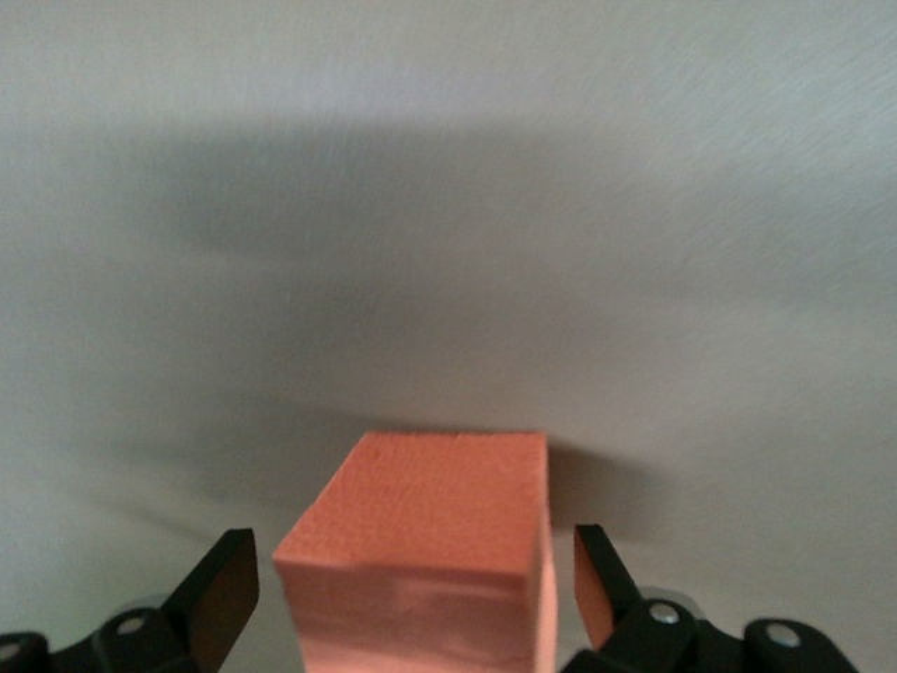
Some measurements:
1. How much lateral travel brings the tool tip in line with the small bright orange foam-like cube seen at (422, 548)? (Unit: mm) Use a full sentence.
Measured left/right from the fingertips, the small bright orange foam-like cube seen at (422, 548) sits 4 millimeters right.
